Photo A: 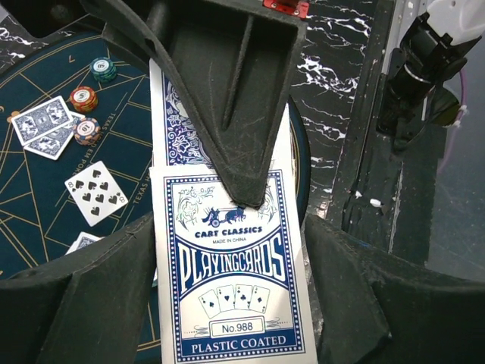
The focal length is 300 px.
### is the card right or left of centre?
left

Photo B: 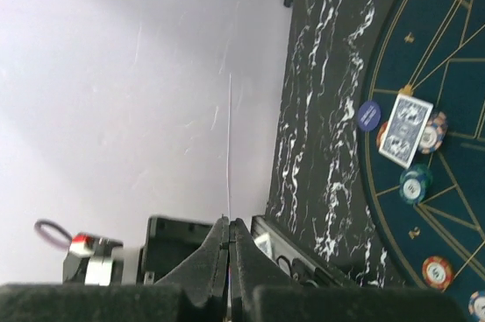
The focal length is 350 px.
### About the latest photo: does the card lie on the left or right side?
right

